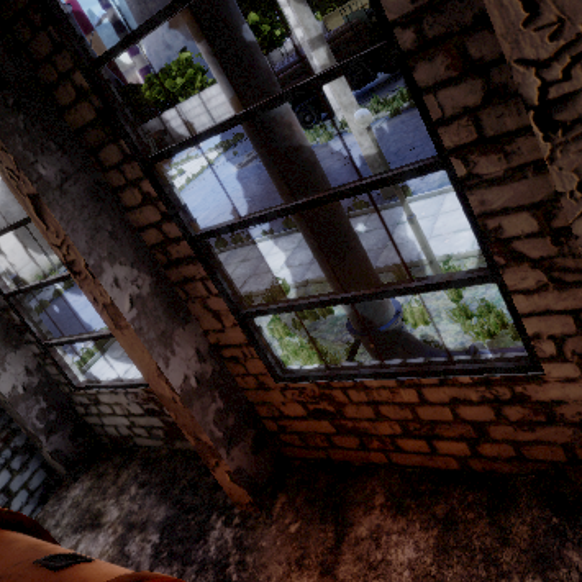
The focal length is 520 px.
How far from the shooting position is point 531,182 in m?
3.85

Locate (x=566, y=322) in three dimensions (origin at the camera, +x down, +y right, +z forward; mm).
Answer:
(206, 2119, 4466)

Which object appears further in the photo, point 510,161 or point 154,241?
point 154,241

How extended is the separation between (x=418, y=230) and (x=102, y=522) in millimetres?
7090

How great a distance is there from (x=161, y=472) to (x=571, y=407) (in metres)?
5.92

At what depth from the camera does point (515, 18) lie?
2.55m

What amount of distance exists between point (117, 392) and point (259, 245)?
27.9 feet

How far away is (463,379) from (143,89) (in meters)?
53.4

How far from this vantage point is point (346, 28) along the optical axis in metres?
24.8

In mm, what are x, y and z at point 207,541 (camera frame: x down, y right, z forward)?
(3092, -1094, 6954)

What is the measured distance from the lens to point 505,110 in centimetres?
360

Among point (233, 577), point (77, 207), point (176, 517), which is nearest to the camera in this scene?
point (77, 207)

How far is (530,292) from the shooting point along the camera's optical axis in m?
4.42

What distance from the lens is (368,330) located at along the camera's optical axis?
266 inches

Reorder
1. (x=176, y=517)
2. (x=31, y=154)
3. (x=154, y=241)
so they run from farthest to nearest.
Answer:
(x=176, y=517), (x=154, y=241), (x=31, y=154)

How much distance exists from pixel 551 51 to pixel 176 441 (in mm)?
7626

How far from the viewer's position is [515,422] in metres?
5.35

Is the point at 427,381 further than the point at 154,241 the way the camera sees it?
No

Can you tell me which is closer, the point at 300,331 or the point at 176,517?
the point at 176,517

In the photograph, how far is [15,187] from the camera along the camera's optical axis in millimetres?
4987

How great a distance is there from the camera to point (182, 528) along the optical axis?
7.32 m

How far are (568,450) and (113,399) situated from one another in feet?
20.9

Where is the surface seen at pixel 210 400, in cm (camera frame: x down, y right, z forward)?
(129, -100, 645)
